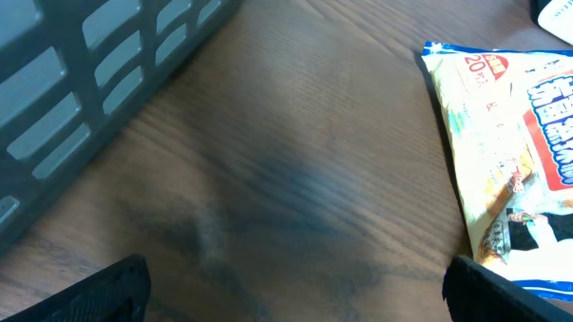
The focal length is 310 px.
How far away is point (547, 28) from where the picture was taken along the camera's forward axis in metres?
0.399

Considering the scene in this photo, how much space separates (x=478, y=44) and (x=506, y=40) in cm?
5.6

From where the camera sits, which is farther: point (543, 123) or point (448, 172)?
point (448, 172)

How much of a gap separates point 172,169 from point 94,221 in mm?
47

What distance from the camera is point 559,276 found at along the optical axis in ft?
0.571

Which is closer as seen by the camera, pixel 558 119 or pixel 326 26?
pixel 558 119

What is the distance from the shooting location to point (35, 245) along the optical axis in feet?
0.485

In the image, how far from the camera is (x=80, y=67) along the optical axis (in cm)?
10.4

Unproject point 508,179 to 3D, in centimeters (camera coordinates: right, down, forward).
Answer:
(15.5, 1.3, 20.9)

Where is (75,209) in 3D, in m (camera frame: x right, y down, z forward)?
(-0.108, 0.025, 0.159)

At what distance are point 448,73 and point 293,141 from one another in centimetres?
14.8

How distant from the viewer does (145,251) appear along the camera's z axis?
0.527ft

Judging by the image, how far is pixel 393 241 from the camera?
0.674 feet

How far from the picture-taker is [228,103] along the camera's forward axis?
0.692 feet

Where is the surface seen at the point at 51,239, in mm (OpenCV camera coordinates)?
(-114, 38, 151)

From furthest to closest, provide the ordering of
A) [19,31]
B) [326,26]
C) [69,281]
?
[326,26] > [69,281] > [19,31]

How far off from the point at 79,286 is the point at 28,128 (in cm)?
5.7

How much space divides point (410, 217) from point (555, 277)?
0.086 m

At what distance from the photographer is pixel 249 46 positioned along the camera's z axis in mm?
237

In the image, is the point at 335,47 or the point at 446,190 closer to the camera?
the point at 446,190

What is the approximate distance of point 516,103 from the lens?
8.65 inches

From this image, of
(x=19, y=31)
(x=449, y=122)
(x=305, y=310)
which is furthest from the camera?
(x=449, y=122)

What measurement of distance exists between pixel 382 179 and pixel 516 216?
0.086 meters
